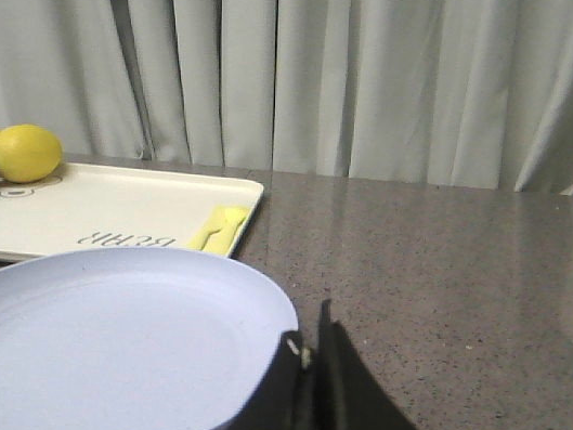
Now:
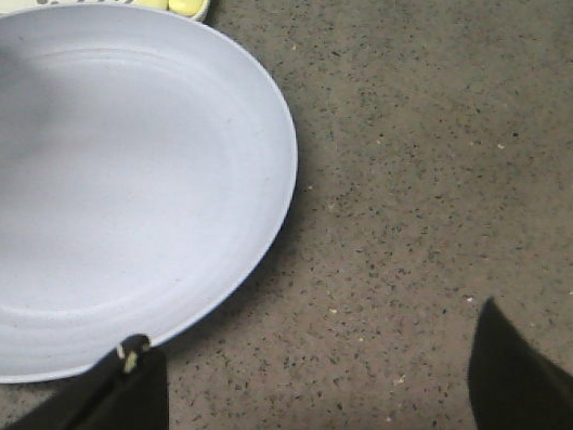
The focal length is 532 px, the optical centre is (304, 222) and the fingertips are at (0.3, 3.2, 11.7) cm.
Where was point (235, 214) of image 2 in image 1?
[243, 381]
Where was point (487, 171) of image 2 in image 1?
[461, 363]
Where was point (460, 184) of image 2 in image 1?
[439, 371]
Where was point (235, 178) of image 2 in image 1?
[245, 358]
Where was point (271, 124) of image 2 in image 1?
[277, 319]
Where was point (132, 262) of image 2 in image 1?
[151, 414]
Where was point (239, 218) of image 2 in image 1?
[247, 382]
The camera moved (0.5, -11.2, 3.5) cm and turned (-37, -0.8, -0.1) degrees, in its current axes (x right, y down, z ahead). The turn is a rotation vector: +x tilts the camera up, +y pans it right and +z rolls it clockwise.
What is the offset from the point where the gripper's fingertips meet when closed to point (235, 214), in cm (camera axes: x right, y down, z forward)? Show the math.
Match in image 1: (243, 381)
Lens distortion: small
Corrected for the turn = (243, 381) rotated by (37, 0.8, 0.1) degrees = (250, 24)
Parallax in y = 24 − 214 = -190 px
Pixels from centre = 24 − 222 = -198 px
Depth = (focal length × move down − pixels from centre × move ahead) / parallax = (532 × (-11.2) − (-198) × 3.5) / (-190) = (-5958.4 − (-693)) / (-190) = -5265.4 / (-190) = 27.7 cm
Right of the camera = (x − centre x) × depth / focal length = (235 − 304) × 27.7 / 532 = -3.6 cm
Down from the camera = (y − centre y) × depth / focal length = (214 − 222) × 27.7 / 532 = -0.4 cm
From the fingertips = (right, down, depth) − fingertips = (-3.6, -0.4, 27.7) − (0.3, 3.2, 11.7) = (-3.9, -3.6, 16.0) cm
Between the fingers? no
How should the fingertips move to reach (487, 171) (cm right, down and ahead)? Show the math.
Match in image 1: (461, 363)
Lens distortion: small
Corrected for the turn = (461, 363) rotated by (37, 0.8, 0.1) degrees = (476, 6)
Parallax in y = 6 − 171 = -165 px
Pixels from centre = 6 − 222 = -216 px
Depth = (focal length × move down − pixels from centre × move ahead) / parallax = (532 × (-11.2) − (-216) × 3.5) / (-165) = (-5958.4 − (-756)) / (-165) = -5202.4 / (-165) = 31.5 cm
Right of the camera = (x − centre x) × depth / focal length = (487 − 304) × 31.5 / 532 = 10.8 cm
Down from the camera = (y − centre y) × depth / focal length = (171 − 222) × 31.5 / 532 = -3.0 cm
From the fingertips = (right, down, depth) − fingertips = (10.8, -3.0, 31.5) − (0.3, 3.2, 11.7) = (10.5, -6.2, 19.8) cm
Between the fingers? no
